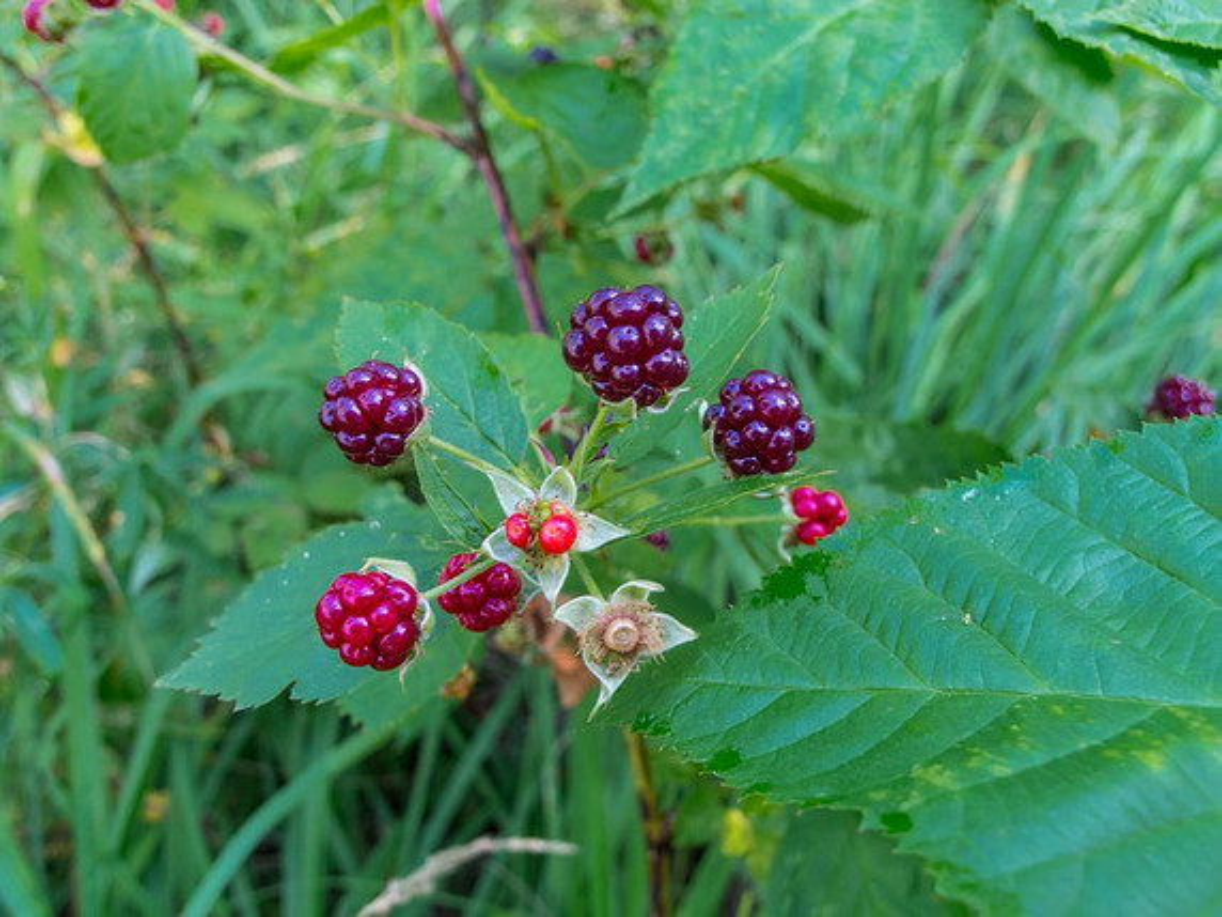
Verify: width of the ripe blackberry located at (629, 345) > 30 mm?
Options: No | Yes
No
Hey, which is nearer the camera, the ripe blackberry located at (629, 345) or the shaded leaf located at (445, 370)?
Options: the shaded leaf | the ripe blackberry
the ripe blackberry
